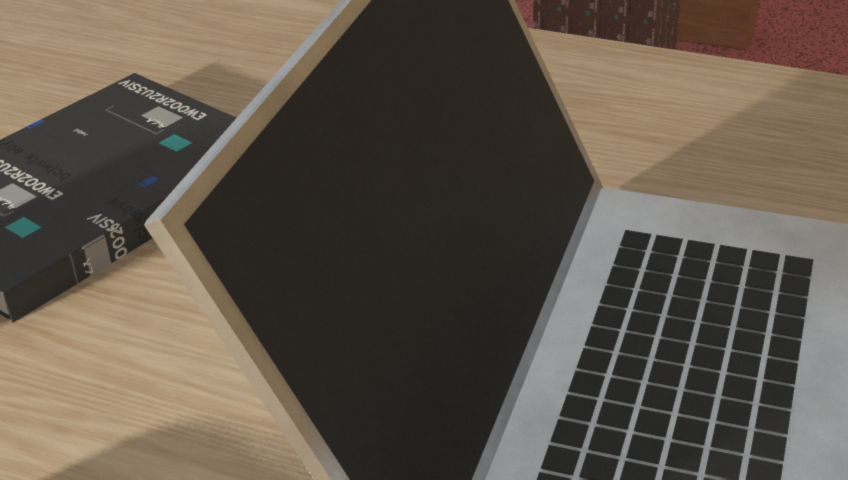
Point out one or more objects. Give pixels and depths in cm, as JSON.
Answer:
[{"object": "book", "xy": [92, 184], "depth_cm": 81.5}]

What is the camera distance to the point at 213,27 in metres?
1.04

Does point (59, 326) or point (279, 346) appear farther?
point (59, 326)

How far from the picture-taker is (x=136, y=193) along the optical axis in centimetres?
80.5

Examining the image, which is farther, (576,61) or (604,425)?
(576,61)

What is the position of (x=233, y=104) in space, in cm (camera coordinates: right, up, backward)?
(-14.2, 10.1, -93.8)

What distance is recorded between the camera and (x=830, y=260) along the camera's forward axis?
0.74m

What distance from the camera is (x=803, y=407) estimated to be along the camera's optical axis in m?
0.64

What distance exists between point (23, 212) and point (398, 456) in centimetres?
36.0

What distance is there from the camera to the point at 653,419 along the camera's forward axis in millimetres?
634

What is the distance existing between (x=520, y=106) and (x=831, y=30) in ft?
8.11

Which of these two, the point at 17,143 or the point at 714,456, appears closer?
the point at 714,456

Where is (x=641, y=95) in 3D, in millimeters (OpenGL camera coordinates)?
(160, 106, -925)

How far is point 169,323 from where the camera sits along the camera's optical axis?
732 mm

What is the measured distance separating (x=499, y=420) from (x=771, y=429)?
0.443ft

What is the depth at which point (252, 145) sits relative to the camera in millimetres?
507

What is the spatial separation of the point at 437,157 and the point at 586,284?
14.5 cm

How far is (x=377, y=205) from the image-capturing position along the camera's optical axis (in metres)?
0.58
